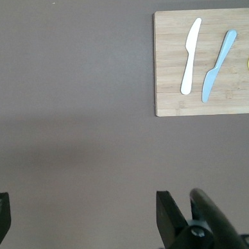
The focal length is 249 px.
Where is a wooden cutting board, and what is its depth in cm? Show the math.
Location: (226, 60)
Endpoints: (226, 8), (230, 113)
Size in pixels = √((230 - 226)² + (113 - 8)²) = 105 px
Actual size ≈ 23.9 cm
Depth = focal length · actual size / size in pixels = 249 · 23.9 / 105 = 56.7 cm
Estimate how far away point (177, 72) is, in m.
0.57
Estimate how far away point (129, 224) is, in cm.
60.7
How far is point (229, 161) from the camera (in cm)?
59.3
